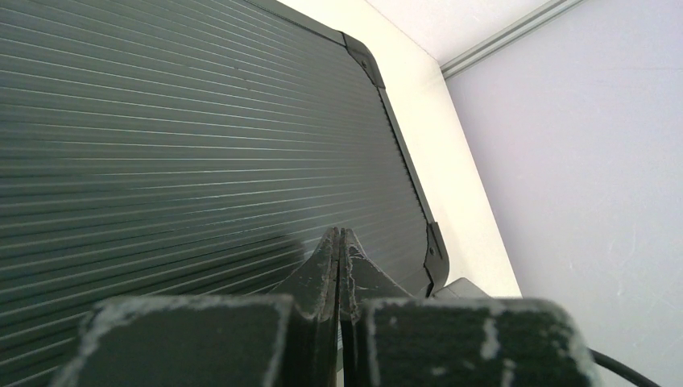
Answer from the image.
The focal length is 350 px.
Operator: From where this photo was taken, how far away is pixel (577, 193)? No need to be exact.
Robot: 72 cm
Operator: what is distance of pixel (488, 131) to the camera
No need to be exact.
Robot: 84 cm
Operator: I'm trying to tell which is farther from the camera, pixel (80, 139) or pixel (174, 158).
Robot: pixel (174, 158)
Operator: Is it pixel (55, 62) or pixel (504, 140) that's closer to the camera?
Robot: pixel (55, 62)
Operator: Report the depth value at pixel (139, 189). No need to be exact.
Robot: 11 cm
